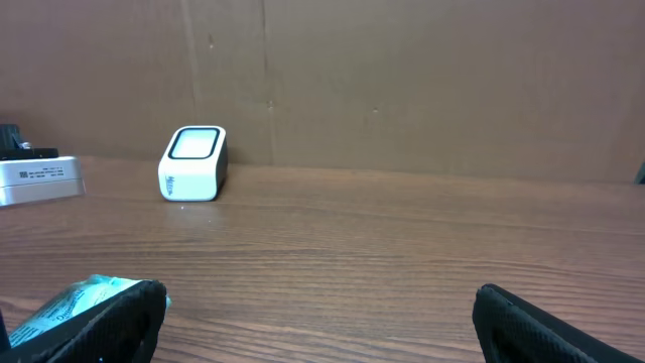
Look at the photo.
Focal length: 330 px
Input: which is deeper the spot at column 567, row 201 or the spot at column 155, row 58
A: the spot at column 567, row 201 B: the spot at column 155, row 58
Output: B
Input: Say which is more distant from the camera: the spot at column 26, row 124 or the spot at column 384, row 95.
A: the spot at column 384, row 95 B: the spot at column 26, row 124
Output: B
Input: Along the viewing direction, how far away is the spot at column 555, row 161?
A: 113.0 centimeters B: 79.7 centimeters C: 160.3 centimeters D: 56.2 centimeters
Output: D
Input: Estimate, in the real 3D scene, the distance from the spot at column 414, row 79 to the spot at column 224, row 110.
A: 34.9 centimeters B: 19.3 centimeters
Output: A
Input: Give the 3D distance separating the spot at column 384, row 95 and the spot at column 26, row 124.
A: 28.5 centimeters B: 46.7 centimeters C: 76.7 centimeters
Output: C
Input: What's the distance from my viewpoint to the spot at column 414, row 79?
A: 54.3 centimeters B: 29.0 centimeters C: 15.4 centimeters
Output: A
